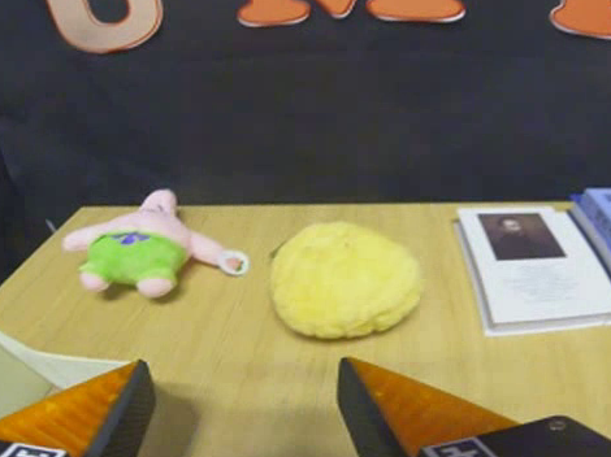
<question>If this image were split down the middle into two tiles, which tile would hold the white book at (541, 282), right or left?</question>
<answer>Right</answer>
<question>To group a napkin with the white book, which side of the photo, right or left, should it be placed on?</question>
<answer>Right</answer>
